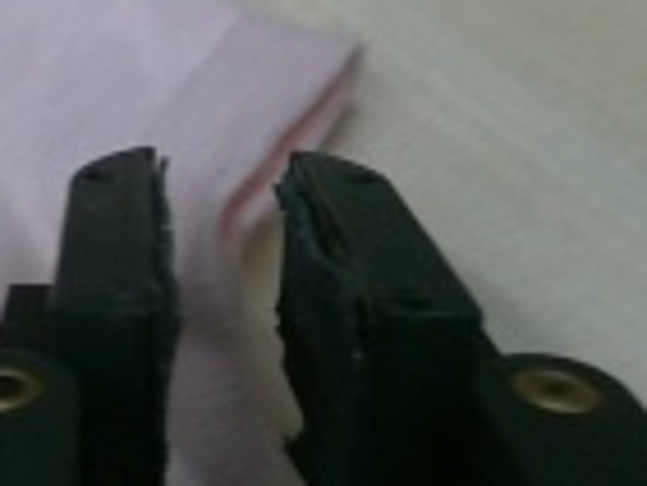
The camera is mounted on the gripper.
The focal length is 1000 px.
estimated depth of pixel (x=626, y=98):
138 millimetres.
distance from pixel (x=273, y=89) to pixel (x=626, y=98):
49 millimetres.
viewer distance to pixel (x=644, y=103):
138 millimetres.
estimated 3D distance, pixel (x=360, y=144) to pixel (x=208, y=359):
38 millimetres.
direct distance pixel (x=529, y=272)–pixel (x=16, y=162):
65 millimetres.
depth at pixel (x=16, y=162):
118 millimetres.
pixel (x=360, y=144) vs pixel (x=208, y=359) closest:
Pixel (x=208, y=359).
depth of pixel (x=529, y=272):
130 millimetres.
